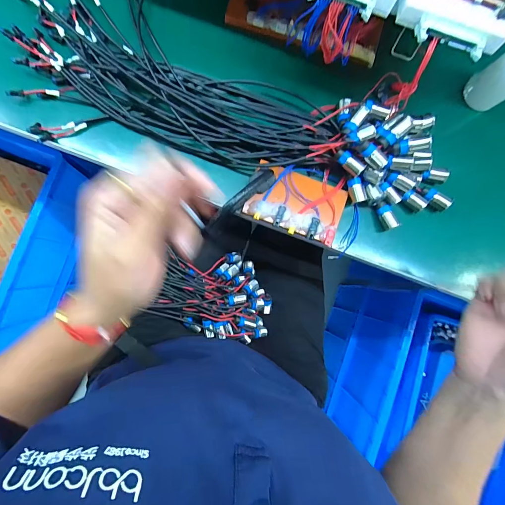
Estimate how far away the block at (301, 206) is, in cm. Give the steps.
Endpoints: (245, 202), (336, 233)
Actual size ≈ 11.7 cm
Size in pixels = √((336 − 245)² + (233 − 202)²) = 96 px
Focal length ≈ 280 px
Distance from the camera = focal length × actual size ÷ size in pixels = 280 × 11.7 ÷ 96 = 34.1 cm
